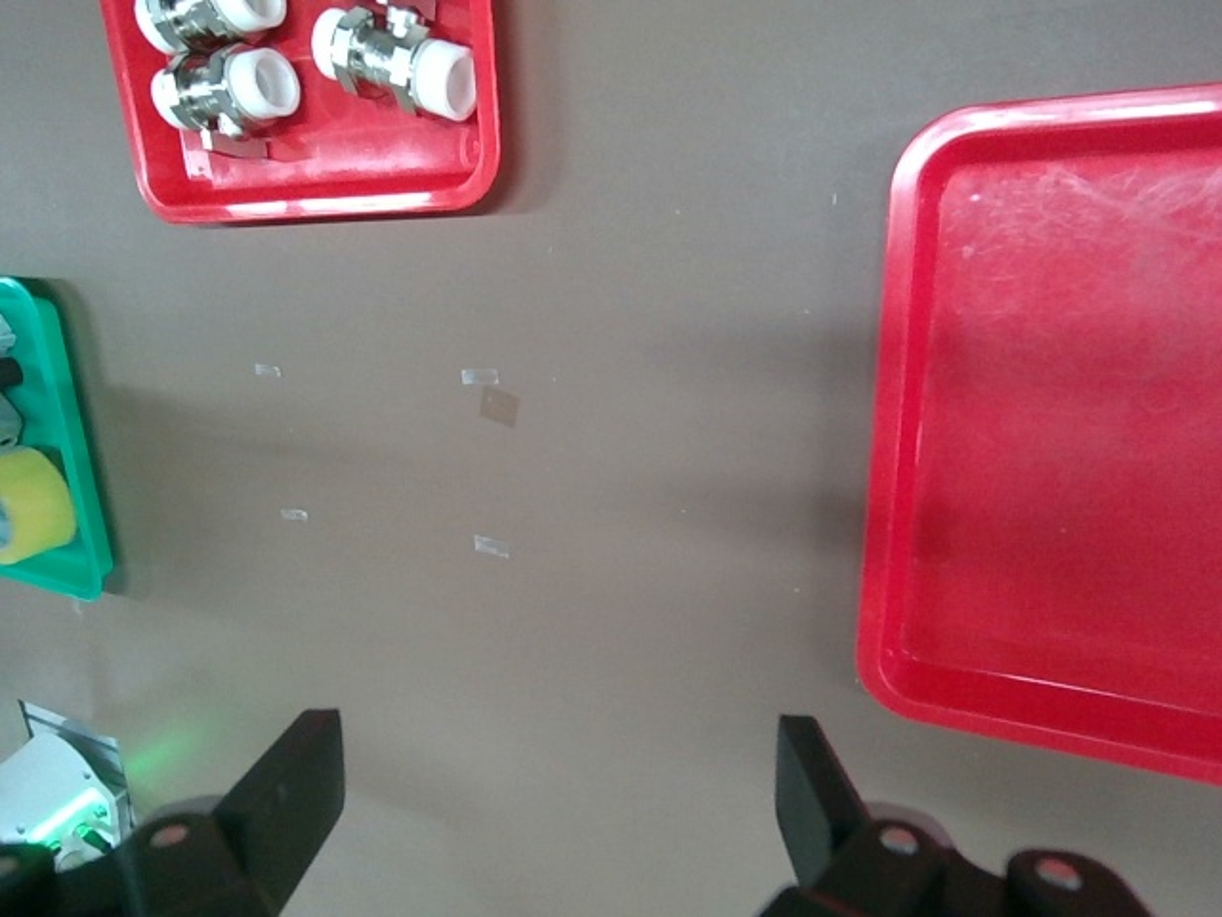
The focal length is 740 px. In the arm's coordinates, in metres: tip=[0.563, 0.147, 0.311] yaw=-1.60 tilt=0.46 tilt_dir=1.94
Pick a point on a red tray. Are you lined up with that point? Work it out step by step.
Red tray: pixel (1041, 597)
Where the gripper would land: (810, 422)
Error right in the image ≈ 0.135 m
Error up in the image ≈ -0.089 m
Image right, in the arm's axes = (cos(yaw), sin(yaw)) = (cos(-1.60), sin(-1.60)) = (-0.029, -1.000)
Image up, in the arm's axes = (-sin(yaw), cos(yaw)) = (1.000, -0.029)
Move = error right × image right + error up × image up = 0.135 × (-0.029, -1.000) + (-0.089) × (1.000, -0.029) = (-0.093, -0.132) m
New position = tip + move = (0.563, 0.147) + (-0.093, -0.132) = (0.470, 0.015) m
Distance to move = √((-0.093)² + (-0.132)²) = 0.161 m
Lined up (within 0.02 m)? 0.161 ≥ 0.02, so no
